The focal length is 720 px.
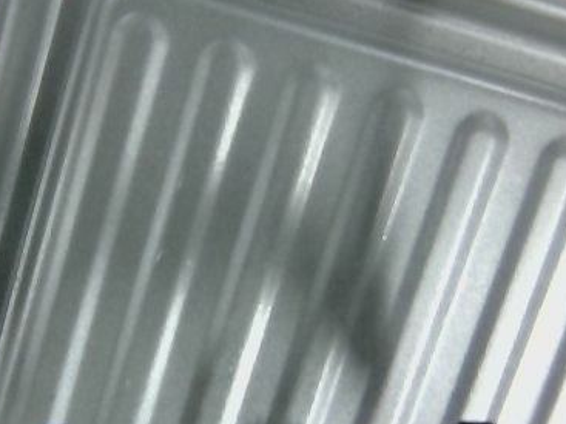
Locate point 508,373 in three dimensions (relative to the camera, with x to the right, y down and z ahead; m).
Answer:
(0.053, 0.038, 0.178)

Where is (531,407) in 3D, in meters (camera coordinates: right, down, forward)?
(0.059, 0.047, 0.179)

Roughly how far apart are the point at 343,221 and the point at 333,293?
0.017 m

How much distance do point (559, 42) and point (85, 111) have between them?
0.107 m

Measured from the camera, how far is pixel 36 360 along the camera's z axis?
16.7 centimetres

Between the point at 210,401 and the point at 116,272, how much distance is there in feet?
0.127

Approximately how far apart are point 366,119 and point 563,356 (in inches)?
2.90

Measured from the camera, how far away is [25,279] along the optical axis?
16.4 cm

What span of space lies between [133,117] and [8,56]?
3.0 cm

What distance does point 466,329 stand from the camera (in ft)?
0.574

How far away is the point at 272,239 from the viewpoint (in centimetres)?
16.8

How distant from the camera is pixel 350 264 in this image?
0.559 feet

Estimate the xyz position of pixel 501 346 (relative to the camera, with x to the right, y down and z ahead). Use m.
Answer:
(0.051, 0.032, 0.176)

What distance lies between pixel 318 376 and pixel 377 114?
63 millimetres

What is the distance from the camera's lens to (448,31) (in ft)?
0.536

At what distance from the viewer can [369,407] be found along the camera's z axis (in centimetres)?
17.6

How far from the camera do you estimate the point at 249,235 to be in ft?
0.548

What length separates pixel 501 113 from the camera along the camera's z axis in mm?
168
